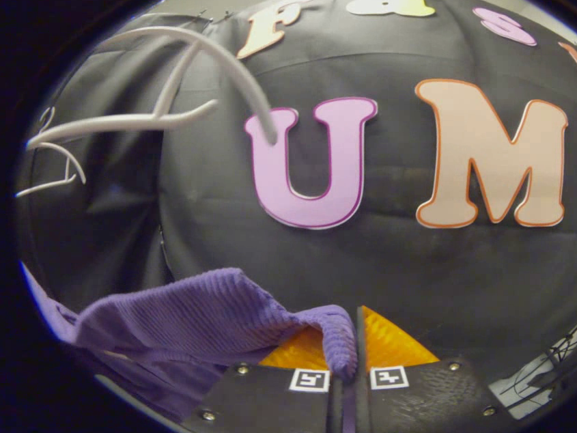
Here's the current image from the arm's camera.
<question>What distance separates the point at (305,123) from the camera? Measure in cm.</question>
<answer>Roughly 41.1 centimeters.</answer>
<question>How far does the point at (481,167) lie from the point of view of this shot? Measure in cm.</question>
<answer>Roughly 24.7 centimeters.</answer>
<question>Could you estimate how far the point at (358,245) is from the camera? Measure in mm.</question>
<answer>Roughly 386 millimeters.</answer>
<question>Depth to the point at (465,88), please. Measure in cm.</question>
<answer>Roughly 21.3 centimeters.</answer>
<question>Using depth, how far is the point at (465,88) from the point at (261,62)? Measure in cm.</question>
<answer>Roughly 50.2 centimeters.</answer>
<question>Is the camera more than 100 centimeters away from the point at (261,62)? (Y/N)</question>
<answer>N.</answer>
